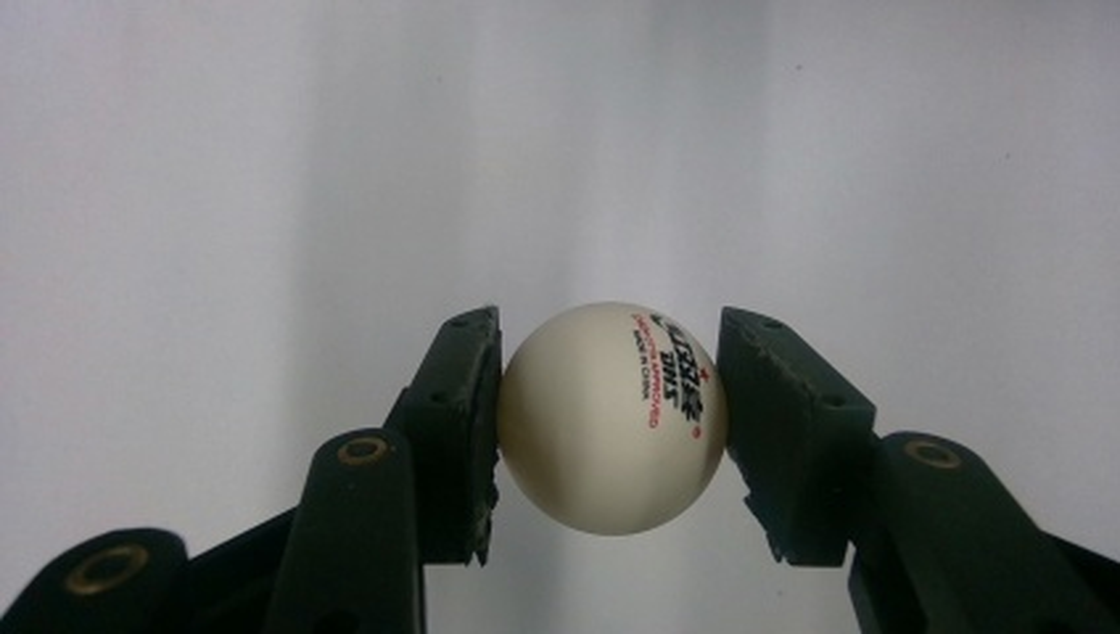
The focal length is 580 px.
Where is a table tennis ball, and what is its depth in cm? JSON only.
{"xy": [611, 408], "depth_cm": 7.5}
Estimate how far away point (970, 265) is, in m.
0.201
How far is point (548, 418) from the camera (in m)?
0.078
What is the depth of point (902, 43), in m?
0.209
